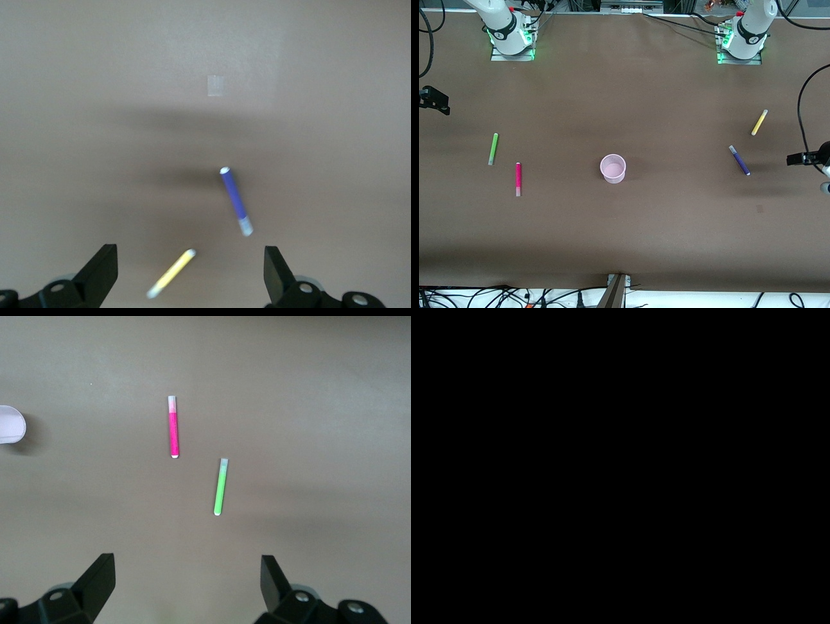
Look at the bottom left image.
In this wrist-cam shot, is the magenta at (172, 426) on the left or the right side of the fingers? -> left
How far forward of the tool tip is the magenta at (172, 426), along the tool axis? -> 15.5 inches
